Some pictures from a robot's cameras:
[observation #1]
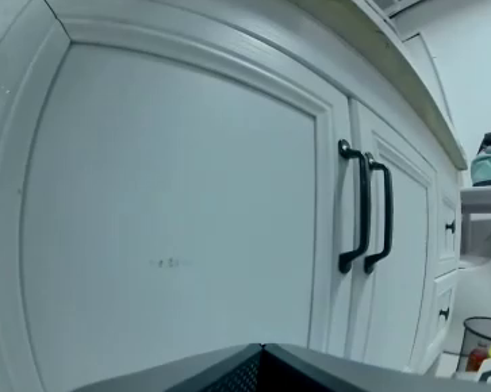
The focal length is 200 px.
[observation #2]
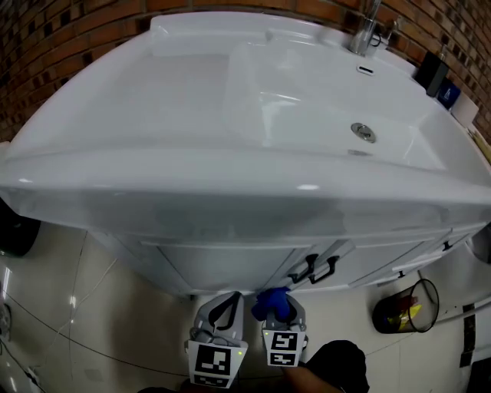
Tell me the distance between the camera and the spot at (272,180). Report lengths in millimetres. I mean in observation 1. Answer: 146mm.
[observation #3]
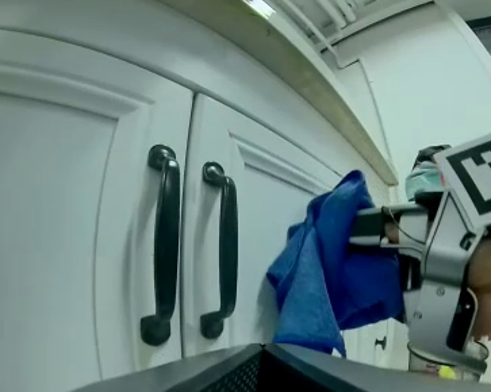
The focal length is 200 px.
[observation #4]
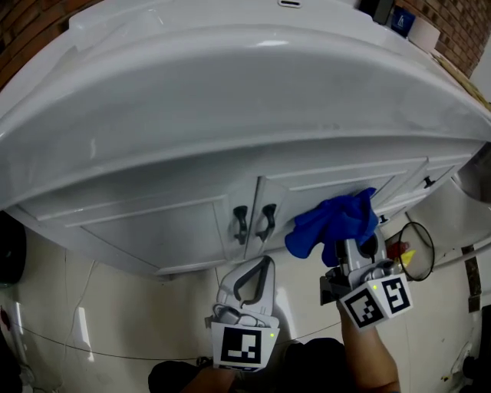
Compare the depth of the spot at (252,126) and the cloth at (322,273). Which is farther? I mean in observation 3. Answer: The spot at (252,126).
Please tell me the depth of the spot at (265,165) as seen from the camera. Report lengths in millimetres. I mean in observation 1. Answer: 145mm.
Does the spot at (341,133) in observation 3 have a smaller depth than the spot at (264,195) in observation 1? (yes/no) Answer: No.
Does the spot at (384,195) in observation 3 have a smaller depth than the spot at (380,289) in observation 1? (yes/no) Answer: No.
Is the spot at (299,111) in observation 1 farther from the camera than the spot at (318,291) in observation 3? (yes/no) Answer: Yes.
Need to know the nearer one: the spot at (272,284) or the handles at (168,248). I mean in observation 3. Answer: The handles at (168,248).
